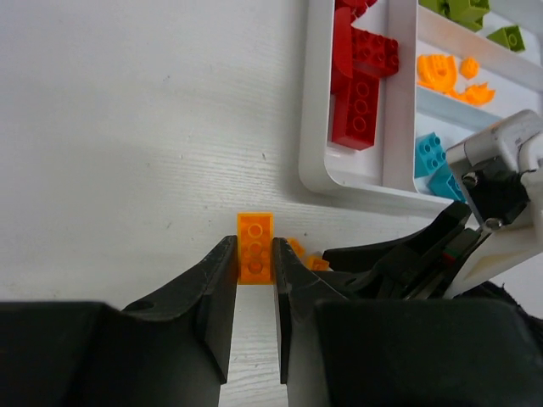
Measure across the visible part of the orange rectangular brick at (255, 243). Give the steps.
True size: about 3.2 cm
Edge pixels: (255, 212), (255, 284)
Size in pixels = 284 - 212 = 72 px
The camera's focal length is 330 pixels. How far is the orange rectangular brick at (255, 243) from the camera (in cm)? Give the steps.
Distance from the camera = focal length * true size / size in pixels = 330 * 3.2 / 72 = 14.7 cm
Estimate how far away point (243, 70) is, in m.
0.27
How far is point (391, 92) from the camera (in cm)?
31.2
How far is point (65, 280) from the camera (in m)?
0.21
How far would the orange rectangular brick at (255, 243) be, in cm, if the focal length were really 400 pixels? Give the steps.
Distance from the camera = focal length * true size / size in pixels = 400 * 3.2 / 72 = 17.8 cm
